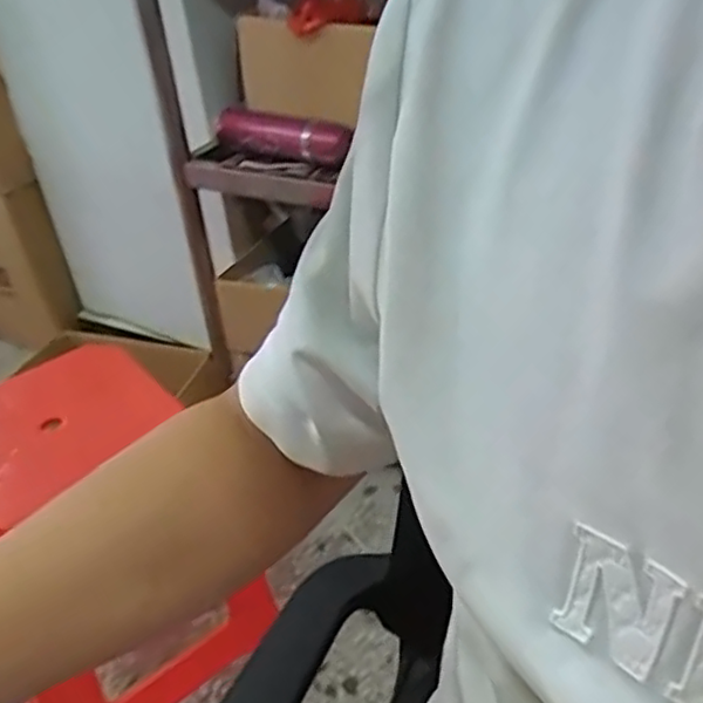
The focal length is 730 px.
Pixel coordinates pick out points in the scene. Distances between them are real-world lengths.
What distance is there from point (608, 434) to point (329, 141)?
950mm

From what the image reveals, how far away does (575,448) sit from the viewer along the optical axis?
20.0 centimetres

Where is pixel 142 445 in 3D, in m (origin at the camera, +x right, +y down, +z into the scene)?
(-0.099, 0.044, 0.346)

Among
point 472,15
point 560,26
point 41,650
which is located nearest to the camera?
point 560,26

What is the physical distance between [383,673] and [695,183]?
106.4 centimetres

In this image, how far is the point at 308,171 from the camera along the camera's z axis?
1.148 metres

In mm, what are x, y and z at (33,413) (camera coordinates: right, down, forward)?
(-397, 77, 916)

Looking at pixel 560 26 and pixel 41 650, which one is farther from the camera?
pixel 41 650

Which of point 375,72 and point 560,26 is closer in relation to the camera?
point 560,26

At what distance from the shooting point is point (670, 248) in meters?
0.172

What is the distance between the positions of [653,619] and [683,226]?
0.105 m

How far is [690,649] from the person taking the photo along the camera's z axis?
19.2 cm

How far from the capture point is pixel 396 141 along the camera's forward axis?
0.776ft

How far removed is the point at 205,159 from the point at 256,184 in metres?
0.094

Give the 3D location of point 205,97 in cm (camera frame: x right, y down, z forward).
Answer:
(-25.6, -44.5, 129.0)

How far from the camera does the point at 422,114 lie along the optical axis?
23.3 cm

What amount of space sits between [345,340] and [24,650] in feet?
0.535

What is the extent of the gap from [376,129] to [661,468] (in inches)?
5.40

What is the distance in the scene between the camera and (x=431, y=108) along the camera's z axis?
231 millimetres

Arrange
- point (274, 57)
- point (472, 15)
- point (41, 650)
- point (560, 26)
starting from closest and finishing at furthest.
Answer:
1. point (560, 26)
2. point (472, 15)
3. point (41, 650)
4. point (274, 57)

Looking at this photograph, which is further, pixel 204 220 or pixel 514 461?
pixel 204 220

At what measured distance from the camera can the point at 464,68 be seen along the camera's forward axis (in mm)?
226

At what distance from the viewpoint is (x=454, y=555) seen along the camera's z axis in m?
0.237
